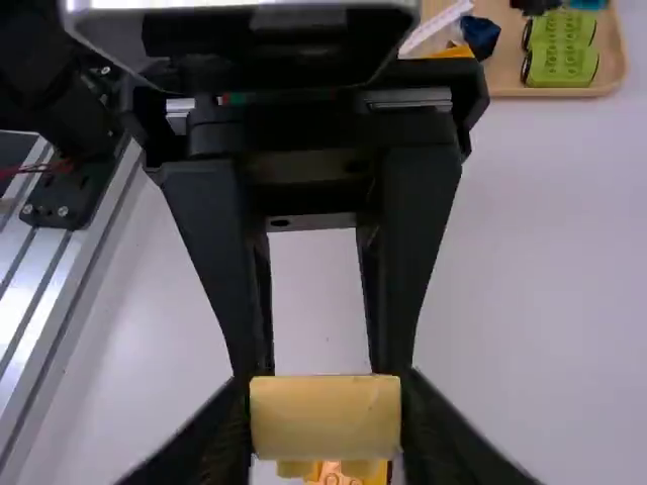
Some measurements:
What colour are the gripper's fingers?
The gripper's fingers are black.

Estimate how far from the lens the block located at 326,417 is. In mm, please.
82 millimetres

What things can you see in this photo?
I can see a black gripper, a pale yellow block, an orange piece, a wooden tray with green blocks and other items, and a metal rail on a white surface.

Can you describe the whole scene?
A black two-finger gripper is holding a pale yellow block over a white surface, with an orange piece just below it. A wooden tray at the top right holds green blocks and some other small items. A silver metal rail with a black bracket runs along the left side.

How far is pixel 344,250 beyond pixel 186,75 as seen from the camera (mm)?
263 millimetres

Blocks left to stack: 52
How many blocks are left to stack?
52 blocks

